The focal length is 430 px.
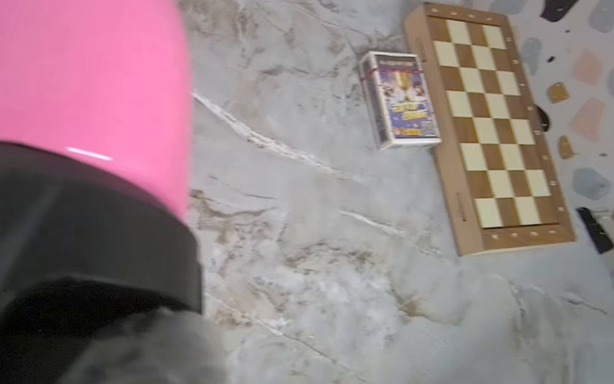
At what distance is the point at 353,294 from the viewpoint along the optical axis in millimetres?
370

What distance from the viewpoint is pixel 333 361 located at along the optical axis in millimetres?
343

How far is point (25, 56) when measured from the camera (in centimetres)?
6.9

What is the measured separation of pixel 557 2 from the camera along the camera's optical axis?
567mm

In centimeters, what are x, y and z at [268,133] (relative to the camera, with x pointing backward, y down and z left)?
(-37.4, -4.5, 3.5)

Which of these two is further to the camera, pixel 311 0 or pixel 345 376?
pixel 311 0

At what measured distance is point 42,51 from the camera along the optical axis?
7.1 cm

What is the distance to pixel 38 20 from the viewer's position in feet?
0.238

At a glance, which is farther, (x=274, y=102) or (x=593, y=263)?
(x=593, y=263)

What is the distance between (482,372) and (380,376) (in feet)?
0.350

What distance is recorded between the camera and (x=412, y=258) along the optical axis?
1.352 feet

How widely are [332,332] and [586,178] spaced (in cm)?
39.4

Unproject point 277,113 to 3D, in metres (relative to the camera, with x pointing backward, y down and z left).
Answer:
(-0.385, -0.063, 0.028)

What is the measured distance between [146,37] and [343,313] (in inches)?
11.95

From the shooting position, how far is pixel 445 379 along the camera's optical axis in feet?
1.287

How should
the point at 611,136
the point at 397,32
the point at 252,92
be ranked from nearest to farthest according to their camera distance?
the point at 252,92 → the point at 397,32 → the point at 611,136

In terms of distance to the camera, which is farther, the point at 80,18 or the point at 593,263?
the point at 593,263

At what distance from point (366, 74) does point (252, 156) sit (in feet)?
0.477

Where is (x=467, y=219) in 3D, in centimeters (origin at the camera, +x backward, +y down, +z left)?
(-43.4, 2.6, -13.7)

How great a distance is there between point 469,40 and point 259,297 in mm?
331

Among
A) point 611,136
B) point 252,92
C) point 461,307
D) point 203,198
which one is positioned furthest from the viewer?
point 611,136

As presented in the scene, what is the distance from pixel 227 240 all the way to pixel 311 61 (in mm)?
186

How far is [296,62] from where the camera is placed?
41.2 cm
